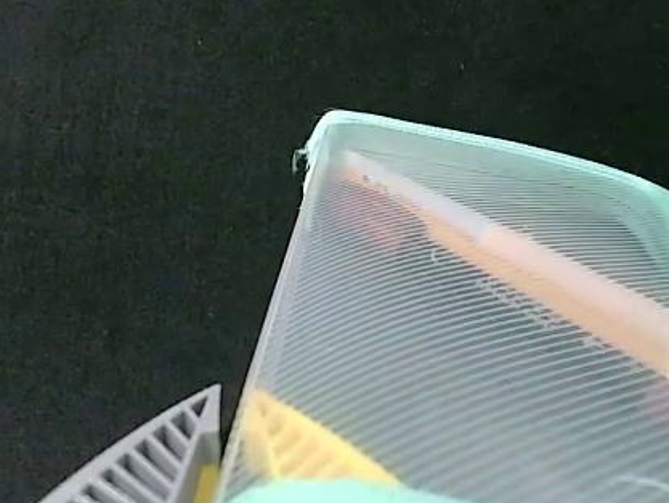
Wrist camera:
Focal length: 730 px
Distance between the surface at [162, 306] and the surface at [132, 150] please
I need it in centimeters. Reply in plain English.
They're about 5.5 cm apart.
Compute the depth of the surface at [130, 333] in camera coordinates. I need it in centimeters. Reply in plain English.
24.8 cm from the camera.
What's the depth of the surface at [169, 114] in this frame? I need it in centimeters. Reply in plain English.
It's about 25.4 cm away.
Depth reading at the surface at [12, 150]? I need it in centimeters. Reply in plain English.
About 24.7 cm.
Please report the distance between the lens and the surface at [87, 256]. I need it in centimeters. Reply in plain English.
Depth: 24.8 cm.
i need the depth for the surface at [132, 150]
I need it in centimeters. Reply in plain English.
It's roughly 25.2 cm from the lens.
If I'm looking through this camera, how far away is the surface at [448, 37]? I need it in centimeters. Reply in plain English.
Roughly 26.8 cm from the viewpoint.
